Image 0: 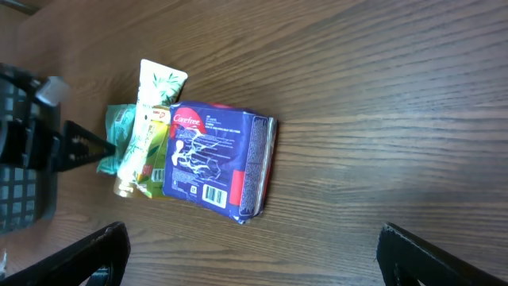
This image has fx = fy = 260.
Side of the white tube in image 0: left.
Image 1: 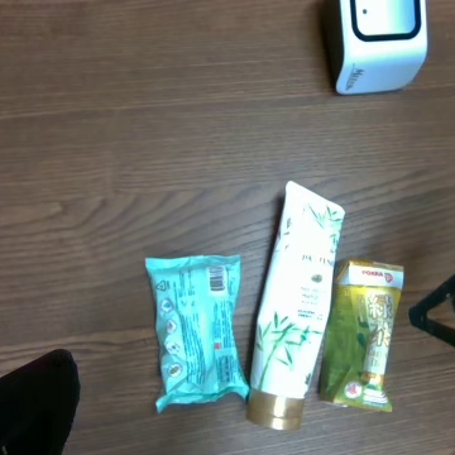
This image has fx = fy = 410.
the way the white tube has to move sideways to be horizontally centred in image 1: left.
